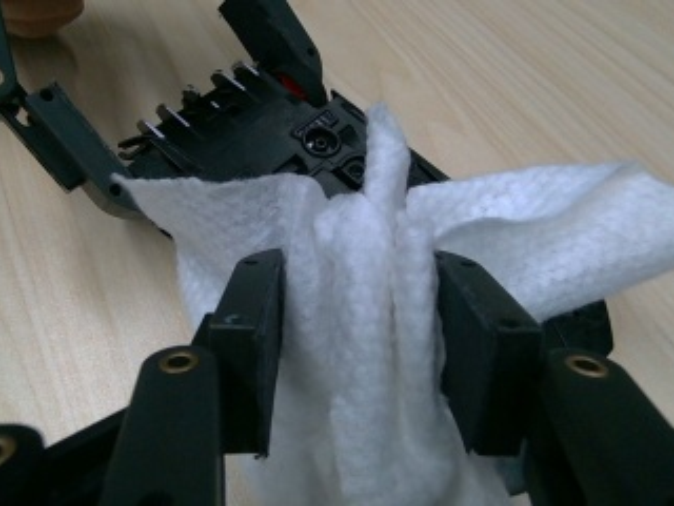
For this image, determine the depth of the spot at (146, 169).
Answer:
13.3 cm
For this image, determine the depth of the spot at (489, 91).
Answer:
21.0 cm
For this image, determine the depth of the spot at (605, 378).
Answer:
6.5 cm
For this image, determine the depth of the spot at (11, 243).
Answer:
14.9 cm
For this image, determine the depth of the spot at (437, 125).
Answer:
19.6 cm
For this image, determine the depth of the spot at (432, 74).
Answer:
21.4 cm
